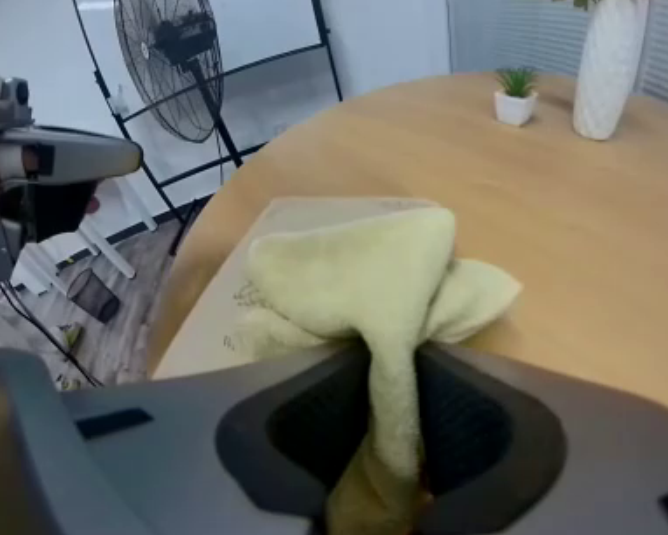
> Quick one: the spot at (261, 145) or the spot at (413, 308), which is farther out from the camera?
The spot at (261, 145)
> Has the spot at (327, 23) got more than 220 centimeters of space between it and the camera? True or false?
False
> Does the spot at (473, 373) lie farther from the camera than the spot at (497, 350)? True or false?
False
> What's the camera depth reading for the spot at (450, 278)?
About 11 centimeters
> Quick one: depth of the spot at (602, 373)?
About 11 centimeters
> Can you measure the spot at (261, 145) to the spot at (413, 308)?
About 160 centimeters
